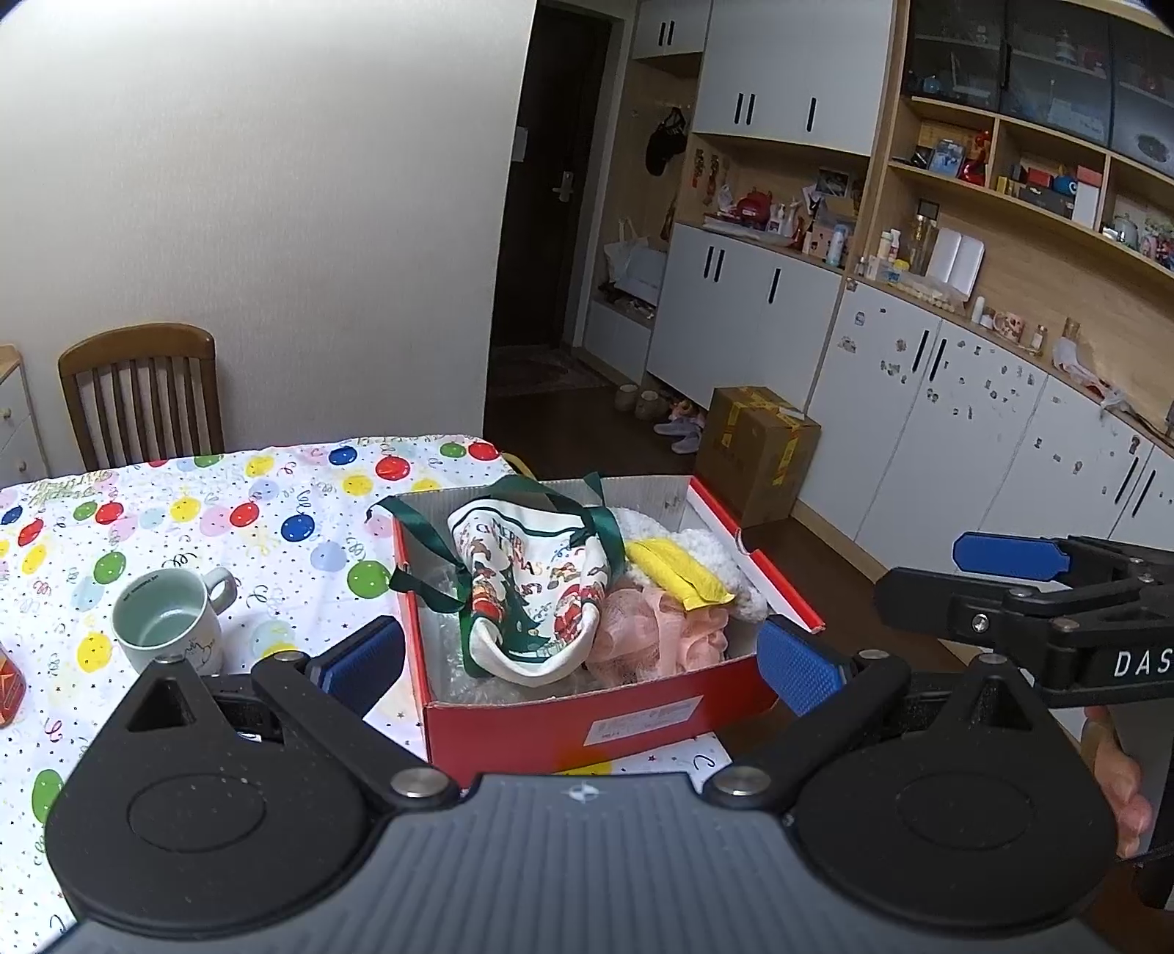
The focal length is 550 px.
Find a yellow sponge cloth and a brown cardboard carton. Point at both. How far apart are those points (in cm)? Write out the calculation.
Yellow sponge cloth: at (679, 577), depth ≈ 36.0 cm
Brown cardboard carton: at (756, 456), depth ≈ 177.9 cm
Difference across the image ≈ 54.5 cm
Depth difference = 177.9 - 36.0 = 141.9 cm
Total distance = √(difference across the image² + depth difference²) = √(54.5² + 141.9²) = 152.0 cm
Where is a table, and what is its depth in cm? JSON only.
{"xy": [221, 529], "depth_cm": 48.0}
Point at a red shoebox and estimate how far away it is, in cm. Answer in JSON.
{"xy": [588, 723], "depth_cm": 30.3}
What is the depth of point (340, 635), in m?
0.409
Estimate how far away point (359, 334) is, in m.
1.213
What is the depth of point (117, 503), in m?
0.470
